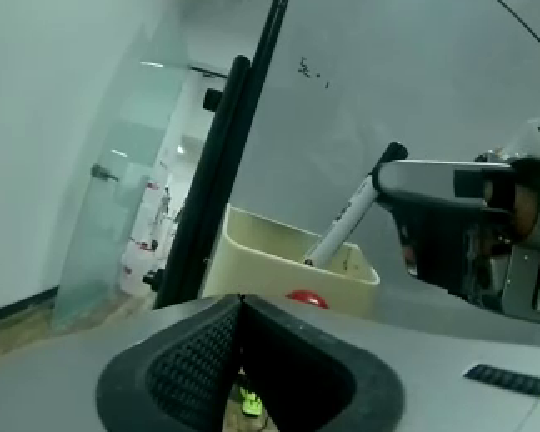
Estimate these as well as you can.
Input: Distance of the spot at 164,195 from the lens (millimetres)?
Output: Roughly 2498 millimetres.
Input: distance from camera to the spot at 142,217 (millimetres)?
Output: Roughly 2360 millimetres.
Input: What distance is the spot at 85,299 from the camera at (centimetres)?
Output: Roughly 175.9 centimetres.
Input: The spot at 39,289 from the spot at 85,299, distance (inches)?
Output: Roughly 16.0 inches.
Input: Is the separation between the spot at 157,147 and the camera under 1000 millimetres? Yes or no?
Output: No.
